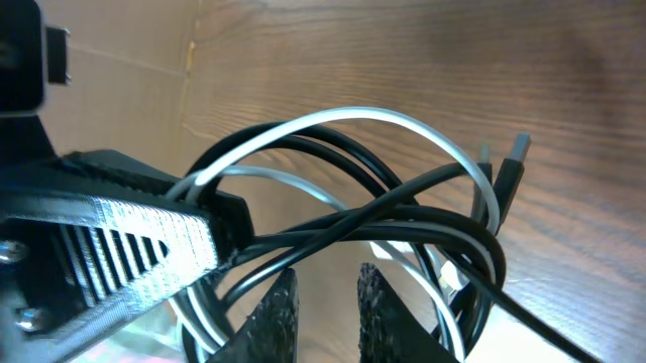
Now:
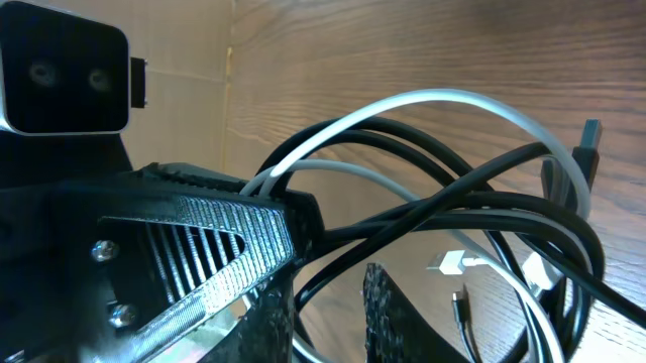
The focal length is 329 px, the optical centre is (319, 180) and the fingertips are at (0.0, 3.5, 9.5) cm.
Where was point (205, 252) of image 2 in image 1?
[126, 256]
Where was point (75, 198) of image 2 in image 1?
out of view
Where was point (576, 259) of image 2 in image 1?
[483, 270]
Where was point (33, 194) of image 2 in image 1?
out of view
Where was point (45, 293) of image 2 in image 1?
out of view
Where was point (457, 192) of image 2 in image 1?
[386, 204]
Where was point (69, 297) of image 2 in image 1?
out of view
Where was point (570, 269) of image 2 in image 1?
[477, 278]
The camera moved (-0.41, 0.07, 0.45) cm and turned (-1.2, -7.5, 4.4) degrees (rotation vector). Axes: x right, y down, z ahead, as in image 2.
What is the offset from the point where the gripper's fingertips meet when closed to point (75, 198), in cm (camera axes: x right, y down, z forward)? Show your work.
In image 1: out of view, so can't triangulate
Estimated depth ≈ 9.7 cm
Right of the camera = (x - centre x) × depth / focal length = (75 - 319) × 9.7 / 329 = -7.2 cm
Down from the camera = (y - centre y) × depth / focal length = (198 - 180) × 9.7 / 329 = 0.5 cm
From the fingertips = (right, down, depth) - fingertips = (-7.2, 0.5, 9.7) - (0.0, 3.5, 9.5) = (-7.2, -3.0, 0.2) cm
If I closed now, would that point be between the fingertips? no
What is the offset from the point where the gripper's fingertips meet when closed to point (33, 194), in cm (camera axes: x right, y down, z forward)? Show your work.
In image 1: out of view, so can't triangulate
Estimated depth ≈ 9.8 cm
Right of the camera = (x - centre x) × depth / focal length = (33 - 319) × 9.8 / 329 = -8.5 cm
Down from the camera = (y - centre y) × depth / focal length = (194 - 180) × 9.8 / 329 = 0.4 cm
From the fingertips = (right, down, depth) - fingertips = (-8.5, 0.4, 9.8) - (0.0, 3.5, 9.5) = (-8.5, -3.1, 0.3) cm
If I closed now, would that point be between the fingertips? no
